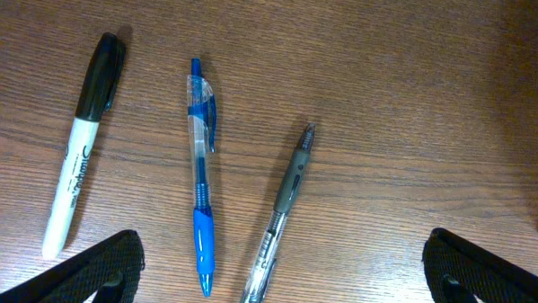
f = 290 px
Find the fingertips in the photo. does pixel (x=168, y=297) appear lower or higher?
lower

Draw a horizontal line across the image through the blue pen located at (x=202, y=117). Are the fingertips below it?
yes

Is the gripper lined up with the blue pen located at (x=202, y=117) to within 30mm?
no

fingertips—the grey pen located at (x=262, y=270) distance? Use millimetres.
96

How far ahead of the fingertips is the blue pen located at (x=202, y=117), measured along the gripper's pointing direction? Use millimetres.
87

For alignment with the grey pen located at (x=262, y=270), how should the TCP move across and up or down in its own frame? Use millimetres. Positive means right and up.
[-15, -77]

